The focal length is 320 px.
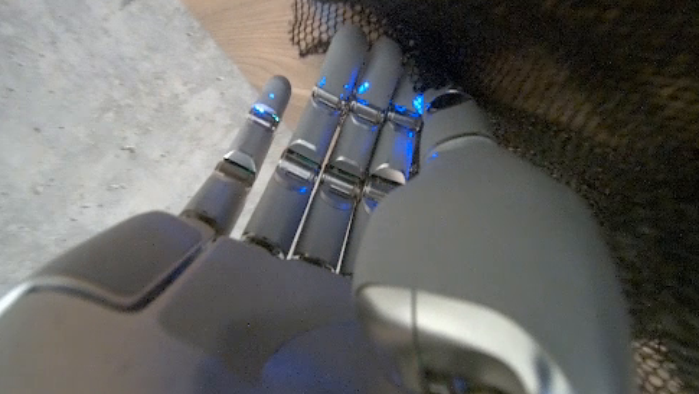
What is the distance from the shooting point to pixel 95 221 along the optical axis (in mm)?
306

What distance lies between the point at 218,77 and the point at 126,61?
0.279 feet

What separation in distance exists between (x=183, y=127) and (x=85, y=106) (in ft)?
0.28

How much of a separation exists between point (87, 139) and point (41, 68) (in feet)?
0.20

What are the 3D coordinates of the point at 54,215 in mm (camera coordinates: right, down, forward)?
(-281, 16, 284)

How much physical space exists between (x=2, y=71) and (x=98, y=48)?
0.07 meters

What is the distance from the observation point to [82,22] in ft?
0.84

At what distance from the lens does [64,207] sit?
287 mm

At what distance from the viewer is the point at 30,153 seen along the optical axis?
0.856 ft

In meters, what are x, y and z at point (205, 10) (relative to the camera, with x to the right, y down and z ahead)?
(-0.127, -0.151, 0.268)

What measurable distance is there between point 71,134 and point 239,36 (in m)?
0.18

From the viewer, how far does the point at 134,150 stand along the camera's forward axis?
1.011 feet

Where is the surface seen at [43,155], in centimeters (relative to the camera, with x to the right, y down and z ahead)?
(-27.5, -3.5, 26.7)

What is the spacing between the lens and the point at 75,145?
0.28 meters

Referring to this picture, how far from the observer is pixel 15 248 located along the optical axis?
0.27 meters

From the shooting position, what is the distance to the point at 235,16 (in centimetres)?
23.7

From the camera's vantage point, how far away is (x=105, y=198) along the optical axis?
12.02 inches
